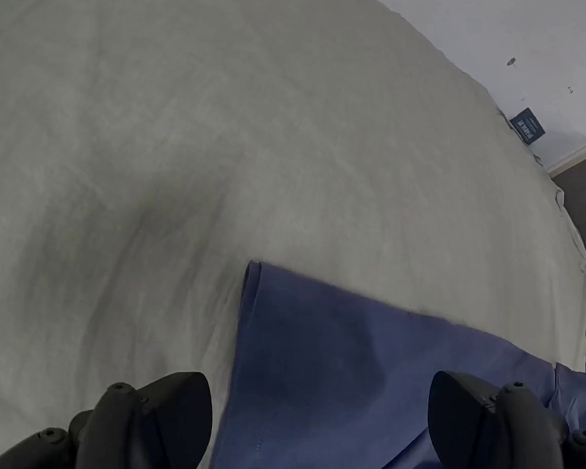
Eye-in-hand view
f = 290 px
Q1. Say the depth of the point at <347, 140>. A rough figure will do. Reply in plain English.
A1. Maybe 9 inches.

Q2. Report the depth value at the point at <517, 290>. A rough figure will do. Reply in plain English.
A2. About 12 inches.

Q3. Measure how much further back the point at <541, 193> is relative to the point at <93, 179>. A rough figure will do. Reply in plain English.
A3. Approximately 21 inches.

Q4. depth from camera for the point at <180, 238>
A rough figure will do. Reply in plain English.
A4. Looks like 5 inches.

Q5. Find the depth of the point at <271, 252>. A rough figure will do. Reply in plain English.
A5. The depth is 6 inches.

